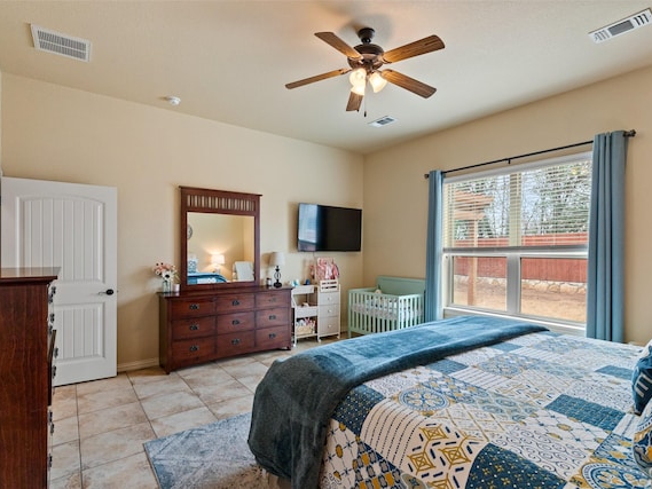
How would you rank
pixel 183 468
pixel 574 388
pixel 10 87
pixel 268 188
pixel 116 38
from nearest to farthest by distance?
pixel 574 388 → pixel 183 468 → pixel 116 38 → pixel 10 87 → pixel 268 188

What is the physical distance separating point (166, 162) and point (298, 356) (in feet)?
10.1

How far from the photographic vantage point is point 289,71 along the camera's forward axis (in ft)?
9.95

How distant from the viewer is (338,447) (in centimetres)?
146

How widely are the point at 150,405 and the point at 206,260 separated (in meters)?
1.75

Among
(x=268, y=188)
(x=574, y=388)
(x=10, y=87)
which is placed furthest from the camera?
(x=268, y=188)

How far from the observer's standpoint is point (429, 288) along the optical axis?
4.43 meters

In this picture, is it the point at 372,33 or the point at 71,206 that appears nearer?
the point at 372,33

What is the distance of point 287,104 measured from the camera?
3.74 metres

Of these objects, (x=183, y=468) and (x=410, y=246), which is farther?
(x=410, y=246)

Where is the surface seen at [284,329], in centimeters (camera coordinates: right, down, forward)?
(-53, 110, 447)

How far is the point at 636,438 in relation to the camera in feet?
3.09

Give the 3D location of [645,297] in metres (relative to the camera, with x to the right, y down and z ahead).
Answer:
(2.69, 0.44, 2.89)

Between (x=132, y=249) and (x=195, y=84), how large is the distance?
6.11ft

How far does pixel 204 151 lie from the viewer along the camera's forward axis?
13.9 ft

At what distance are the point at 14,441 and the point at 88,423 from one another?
1480mm

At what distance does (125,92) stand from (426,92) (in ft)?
9.68

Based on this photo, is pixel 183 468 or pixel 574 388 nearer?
pixel 574 388

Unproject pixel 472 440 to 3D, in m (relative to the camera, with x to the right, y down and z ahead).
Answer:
(0.48, 0.64, 1.13)

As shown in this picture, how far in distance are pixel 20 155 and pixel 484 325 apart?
14.3ft

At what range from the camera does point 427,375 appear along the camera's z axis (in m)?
1.69

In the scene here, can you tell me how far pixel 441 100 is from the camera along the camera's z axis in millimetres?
3576

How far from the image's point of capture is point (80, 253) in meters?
3.41
